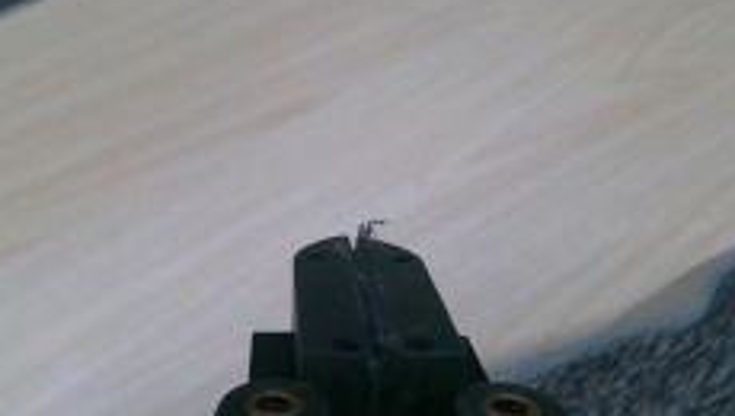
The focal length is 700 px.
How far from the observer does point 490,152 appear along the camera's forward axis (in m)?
0.273

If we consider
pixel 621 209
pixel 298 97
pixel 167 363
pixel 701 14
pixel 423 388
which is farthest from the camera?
pixel 701 14

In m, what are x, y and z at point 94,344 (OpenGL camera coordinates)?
(-0.094, -0.047, -0.228)

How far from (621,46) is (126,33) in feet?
0.682

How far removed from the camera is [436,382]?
0.080m

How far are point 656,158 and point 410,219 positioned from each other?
9.6 cm

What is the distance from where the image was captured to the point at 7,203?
0.254 meters

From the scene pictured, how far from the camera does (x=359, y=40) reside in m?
0.299

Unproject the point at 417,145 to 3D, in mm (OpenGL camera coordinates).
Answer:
(18, 23, -273)

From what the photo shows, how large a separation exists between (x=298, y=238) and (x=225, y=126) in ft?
0.192

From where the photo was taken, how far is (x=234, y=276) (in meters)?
0.242

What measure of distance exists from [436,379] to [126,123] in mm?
227

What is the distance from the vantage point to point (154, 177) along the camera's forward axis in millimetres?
262

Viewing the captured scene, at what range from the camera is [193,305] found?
0.775ft

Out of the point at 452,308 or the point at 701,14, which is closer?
the point at 452,308

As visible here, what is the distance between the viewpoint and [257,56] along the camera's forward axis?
0.963 ft

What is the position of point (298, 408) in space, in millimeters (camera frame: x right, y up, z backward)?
(-7, -21, -71)

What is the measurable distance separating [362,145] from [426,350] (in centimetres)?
19.6

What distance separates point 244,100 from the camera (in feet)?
0.923

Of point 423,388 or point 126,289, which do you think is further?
point 126,289

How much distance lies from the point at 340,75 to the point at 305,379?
0.732 ft

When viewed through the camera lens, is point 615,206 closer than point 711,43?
Yes

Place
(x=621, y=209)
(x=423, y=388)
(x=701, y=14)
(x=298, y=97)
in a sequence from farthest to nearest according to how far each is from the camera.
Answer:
(x=701, y=14)
(x=298, y=97)
(x=621, y=209)
(x=423, y=388)
